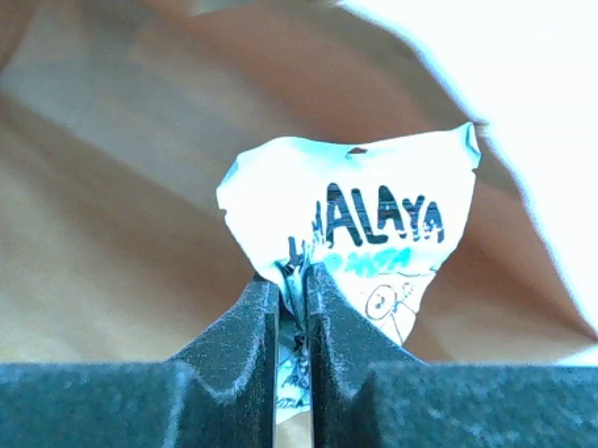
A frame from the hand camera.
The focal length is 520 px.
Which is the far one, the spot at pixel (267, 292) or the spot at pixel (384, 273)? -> the spot at pixel (384, 273)
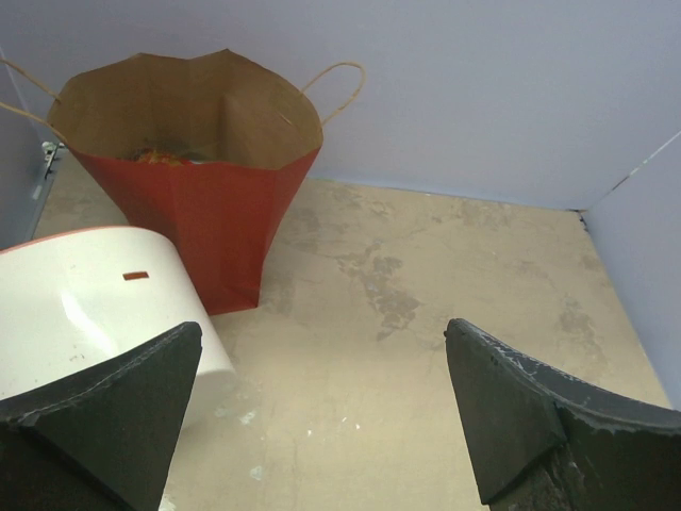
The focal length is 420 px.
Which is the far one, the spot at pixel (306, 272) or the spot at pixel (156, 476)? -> the spot at pixel (306, 272)
